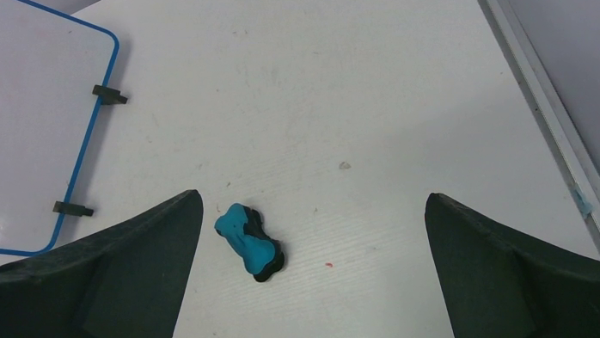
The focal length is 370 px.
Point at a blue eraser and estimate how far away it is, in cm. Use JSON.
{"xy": [238, 226], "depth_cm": 36.7}
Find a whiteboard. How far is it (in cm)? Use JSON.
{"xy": [35, 54], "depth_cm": 45.7}
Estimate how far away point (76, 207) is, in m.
0.445
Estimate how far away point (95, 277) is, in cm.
7.8
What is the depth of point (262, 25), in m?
0.468
